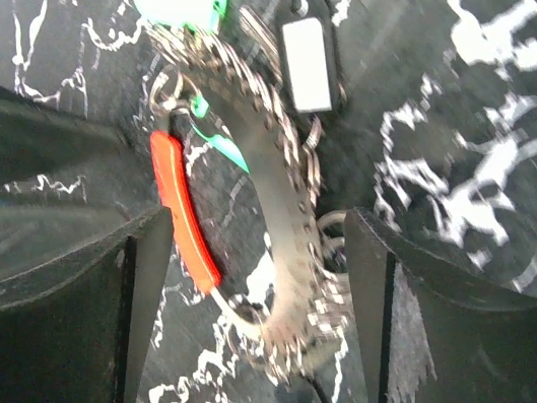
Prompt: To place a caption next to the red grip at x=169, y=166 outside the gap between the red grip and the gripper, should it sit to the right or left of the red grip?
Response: left

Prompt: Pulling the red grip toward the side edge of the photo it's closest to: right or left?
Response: left

